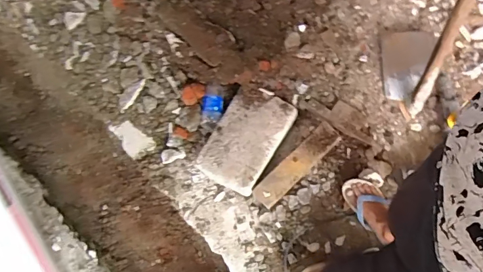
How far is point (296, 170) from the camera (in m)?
1.321
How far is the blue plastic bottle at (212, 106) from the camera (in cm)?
138.5
